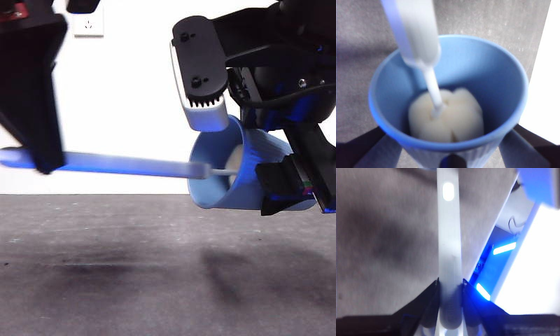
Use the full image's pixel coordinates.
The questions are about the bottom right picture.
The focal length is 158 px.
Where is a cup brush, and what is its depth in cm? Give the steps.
Pixel: (449, 237)
Endpoints: (438, 249), (461, 248)
Size in pixels = √((461 - 438)² + (249 - 248)²) = 23 px
Actual size ≈ 1.7 cm
Depth = focal length · actual size / size in pixels = 158 · 1.7 / 23 = 11.7 cm
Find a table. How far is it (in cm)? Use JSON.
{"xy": [381, 237], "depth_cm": 22.8}
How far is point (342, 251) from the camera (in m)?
0.221
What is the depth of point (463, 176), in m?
0.243
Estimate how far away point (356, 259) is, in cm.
22.3
